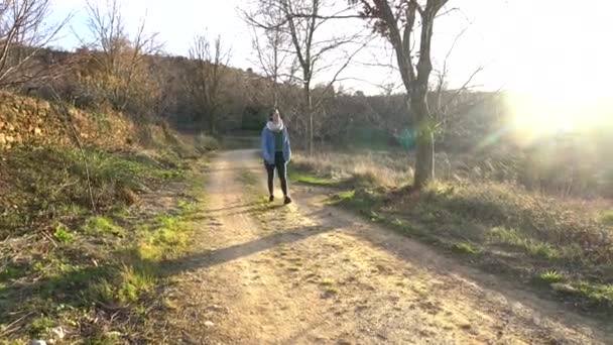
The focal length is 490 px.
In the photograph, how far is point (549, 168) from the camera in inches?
1166

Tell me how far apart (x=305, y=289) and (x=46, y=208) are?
489 centimetres

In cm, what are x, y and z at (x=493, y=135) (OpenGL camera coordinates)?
(1716, 338, -4538)

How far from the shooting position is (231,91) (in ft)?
208

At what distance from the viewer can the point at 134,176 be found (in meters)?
13.1

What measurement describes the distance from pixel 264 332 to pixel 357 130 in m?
56.1

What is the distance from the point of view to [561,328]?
4637 millimetres

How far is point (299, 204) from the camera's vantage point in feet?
38.5

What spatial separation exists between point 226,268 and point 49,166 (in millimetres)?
5477

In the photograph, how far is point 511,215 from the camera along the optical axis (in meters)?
8.95

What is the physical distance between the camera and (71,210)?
8.17m

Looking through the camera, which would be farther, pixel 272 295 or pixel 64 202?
pixel 64 202

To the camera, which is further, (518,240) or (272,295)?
(518,240)

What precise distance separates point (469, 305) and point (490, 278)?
3.86 ft

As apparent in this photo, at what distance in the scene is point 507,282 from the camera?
605 cm

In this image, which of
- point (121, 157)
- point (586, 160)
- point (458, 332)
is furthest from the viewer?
point (586, 160)

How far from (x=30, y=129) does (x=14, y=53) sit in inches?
129

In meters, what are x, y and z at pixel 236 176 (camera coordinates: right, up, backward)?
(-2.60, -0.13, -18.31)

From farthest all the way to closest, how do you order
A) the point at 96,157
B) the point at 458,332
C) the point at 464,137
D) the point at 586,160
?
the point at 464,137, the point at 586,160, the point at 96,157, the point at 458,332

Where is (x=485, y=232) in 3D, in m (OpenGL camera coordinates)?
(3.00, -1.00, -8.28)

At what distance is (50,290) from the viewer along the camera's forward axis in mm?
4910

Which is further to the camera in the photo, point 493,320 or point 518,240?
point 518,240

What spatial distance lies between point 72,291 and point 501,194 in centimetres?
808
